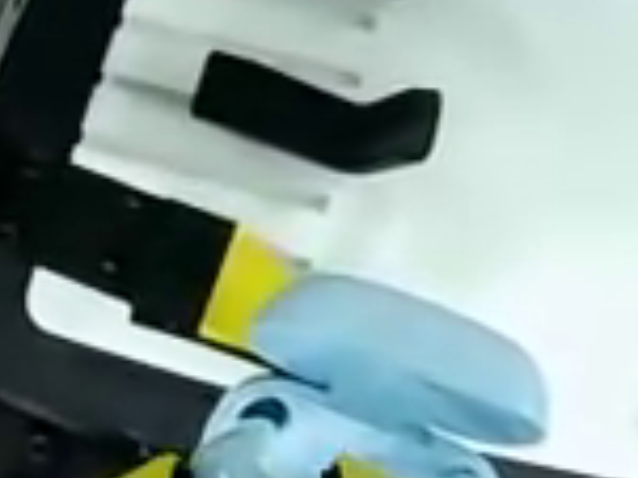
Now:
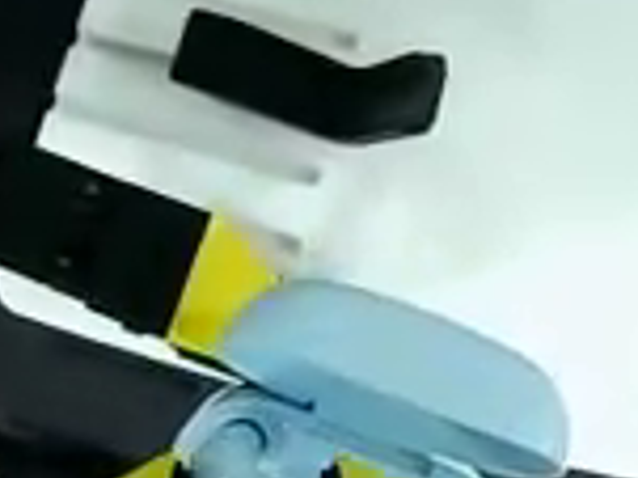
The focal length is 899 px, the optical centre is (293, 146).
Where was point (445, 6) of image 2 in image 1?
[441, 45]
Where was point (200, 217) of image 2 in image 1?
[227, 227]
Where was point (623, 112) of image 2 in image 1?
[607, 141]
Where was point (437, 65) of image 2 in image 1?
[433, 99]
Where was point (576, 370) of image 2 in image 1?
[567, 379]
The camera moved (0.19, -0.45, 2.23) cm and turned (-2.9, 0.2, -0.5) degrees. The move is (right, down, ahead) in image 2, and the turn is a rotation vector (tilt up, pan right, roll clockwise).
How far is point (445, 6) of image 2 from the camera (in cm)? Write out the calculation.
In image 1: (441, 45)
Lens distortion: small
Corrected for the turn = (441, 45) rotated by (2.9, -0.2, 0.5) degrees = (440, 0)
Shift in y = 0 - 6 = -6 px, too small to triangulate
Depth: about 25.6 cm
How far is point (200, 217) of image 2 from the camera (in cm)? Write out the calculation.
In image 1: (227, 227)
Lens distortion: small
Corrected for the turn = (227, 227) rotated by (2.9, -0.2, 0.5) degrees = (224, 181)
Shift in y = 181 - 217 = -36 px
Pixels from centre = 181 - 146 = 35 px
Depth = (focal length * move down - pixels from centre * move ahead) / shift = (899 * (-0.45) - 35 * 2.23) / (-36) = (-404.55 - 78.05) / (-36) = -482.6 / (-36) = 13.4 cm
